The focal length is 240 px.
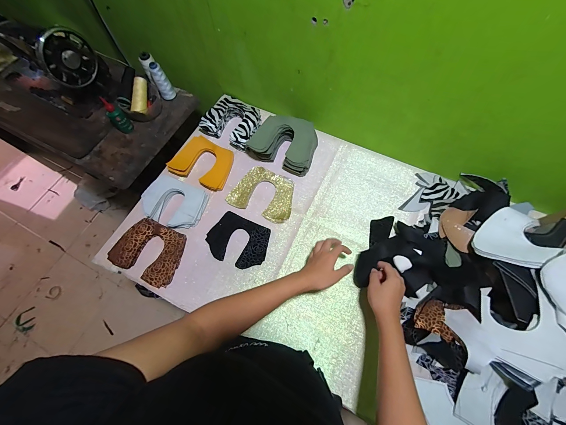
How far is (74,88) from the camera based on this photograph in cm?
71.0

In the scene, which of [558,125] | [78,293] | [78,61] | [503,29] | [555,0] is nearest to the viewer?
[555,0]

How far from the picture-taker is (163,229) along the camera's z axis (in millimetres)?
614

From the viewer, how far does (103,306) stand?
1.286m

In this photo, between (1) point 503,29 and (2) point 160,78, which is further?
(2) point 160,78

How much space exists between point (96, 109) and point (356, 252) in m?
0.908

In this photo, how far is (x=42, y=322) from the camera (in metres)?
1.297

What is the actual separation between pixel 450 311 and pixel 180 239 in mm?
625

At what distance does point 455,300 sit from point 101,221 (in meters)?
1.783

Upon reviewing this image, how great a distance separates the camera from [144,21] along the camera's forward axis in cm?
75.0

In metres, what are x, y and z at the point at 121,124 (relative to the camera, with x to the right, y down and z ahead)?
(-0.489, -0.267, 0.736)

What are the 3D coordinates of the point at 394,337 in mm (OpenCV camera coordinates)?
(187, 209, 407)

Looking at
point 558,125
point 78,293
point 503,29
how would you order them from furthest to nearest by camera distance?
point 78,293 > point 558,125 > point 503,29

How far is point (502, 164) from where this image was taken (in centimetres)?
55.9

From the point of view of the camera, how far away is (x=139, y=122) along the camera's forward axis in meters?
0.768

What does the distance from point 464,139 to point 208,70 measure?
2.389ft

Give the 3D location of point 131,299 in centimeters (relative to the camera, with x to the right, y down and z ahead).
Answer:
(-79.9, 45.7, 128.1)

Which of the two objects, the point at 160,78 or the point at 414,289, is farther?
the point at 160,78

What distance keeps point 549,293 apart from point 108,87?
1.216 metres

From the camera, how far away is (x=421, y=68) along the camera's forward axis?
47.3cm

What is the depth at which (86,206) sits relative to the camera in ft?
4.756

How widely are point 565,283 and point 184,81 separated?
3.523 ft
